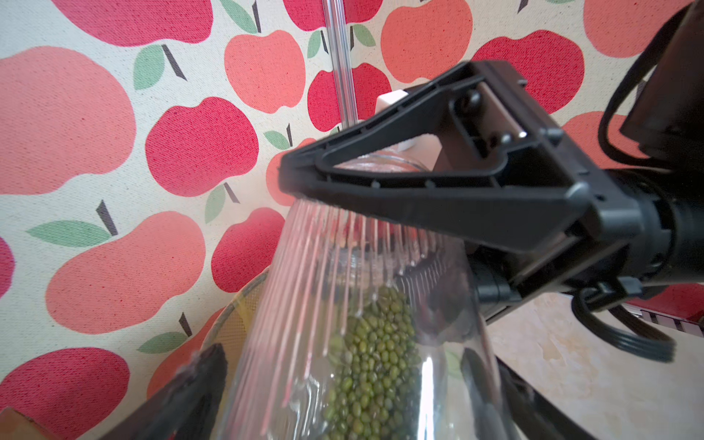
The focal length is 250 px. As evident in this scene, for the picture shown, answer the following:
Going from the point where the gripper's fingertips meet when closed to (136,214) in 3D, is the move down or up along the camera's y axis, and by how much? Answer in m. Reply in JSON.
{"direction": "up", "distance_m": 0.052}

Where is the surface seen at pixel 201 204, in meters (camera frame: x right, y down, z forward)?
(-0.249, -0.018, 0.420)

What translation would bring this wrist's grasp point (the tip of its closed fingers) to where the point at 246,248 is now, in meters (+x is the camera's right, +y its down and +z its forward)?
(-0.206, 0.012, 0.404)

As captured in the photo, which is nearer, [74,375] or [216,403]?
[216,403]

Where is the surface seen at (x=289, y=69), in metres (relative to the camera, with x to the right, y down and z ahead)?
(-0.123, -0.292, 0.525)

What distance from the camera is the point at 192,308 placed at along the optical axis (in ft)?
1.406

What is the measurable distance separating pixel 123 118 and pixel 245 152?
0.178 m

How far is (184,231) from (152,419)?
0.408 metres

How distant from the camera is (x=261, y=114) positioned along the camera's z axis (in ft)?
1.606

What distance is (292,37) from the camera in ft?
1.694

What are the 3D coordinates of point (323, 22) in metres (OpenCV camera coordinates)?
(-0.054, -0.420, 0.571)

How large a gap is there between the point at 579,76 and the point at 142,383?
83.1 cm

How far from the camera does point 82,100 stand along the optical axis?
0.295 meters

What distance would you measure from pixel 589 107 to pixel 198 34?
64.5 cm

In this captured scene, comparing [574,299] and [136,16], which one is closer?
[574,299]

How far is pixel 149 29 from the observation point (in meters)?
0.338

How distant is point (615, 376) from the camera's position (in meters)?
0.388

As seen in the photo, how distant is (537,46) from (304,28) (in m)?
0.446

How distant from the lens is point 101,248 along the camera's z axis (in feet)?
1.061

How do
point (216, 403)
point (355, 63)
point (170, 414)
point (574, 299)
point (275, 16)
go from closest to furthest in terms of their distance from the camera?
1. point (170, 414)
2. point (216, 403)
3. point (574, 299)
4. point (275, 16)
5. point (355, 63)

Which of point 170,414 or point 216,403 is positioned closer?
point 170,414

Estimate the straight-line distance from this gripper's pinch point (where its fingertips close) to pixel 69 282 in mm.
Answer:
400

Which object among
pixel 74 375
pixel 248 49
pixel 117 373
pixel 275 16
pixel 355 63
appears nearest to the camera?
pixel 74 375

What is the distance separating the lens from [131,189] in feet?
1.124

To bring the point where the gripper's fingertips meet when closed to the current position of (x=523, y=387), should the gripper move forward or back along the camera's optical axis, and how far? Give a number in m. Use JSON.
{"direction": "back", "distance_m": 0.024}

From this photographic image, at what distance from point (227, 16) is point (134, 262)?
1.302 ft

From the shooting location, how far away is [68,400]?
311 millimetres
